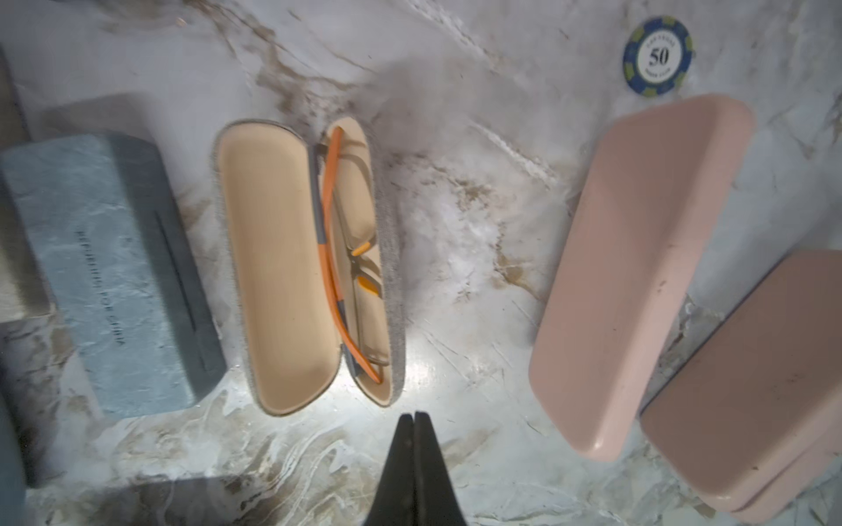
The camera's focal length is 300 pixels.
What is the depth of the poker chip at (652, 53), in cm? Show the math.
True size ~ 4.1 cm
Edges: (627, 41), (687, 71)
Size in the image = sqrt((687 - 627)**2 + (71 - 41)**2) = 67 px
Distance = focal length * true size / size in the image = 300 * 4.1 / 67 = 18.4 cm
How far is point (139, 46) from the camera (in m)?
0.179
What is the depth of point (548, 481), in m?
0.245
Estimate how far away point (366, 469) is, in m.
0.241
